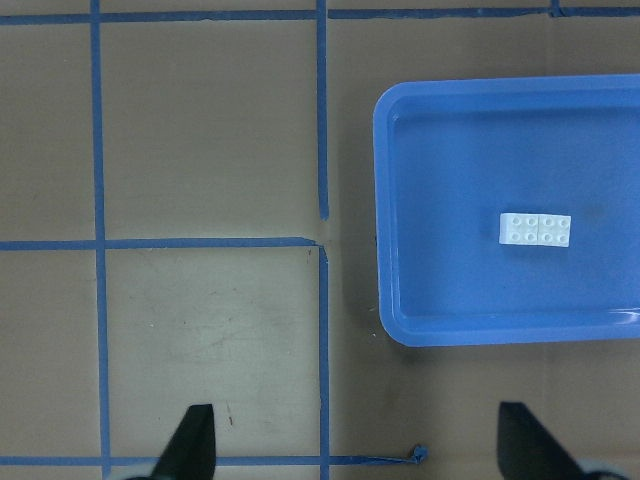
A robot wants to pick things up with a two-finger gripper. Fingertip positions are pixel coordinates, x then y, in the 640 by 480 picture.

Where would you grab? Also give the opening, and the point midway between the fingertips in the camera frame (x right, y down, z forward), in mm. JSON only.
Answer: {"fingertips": [[530, 253], [533, 205]], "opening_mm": 51, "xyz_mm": [221, -13, 491]}

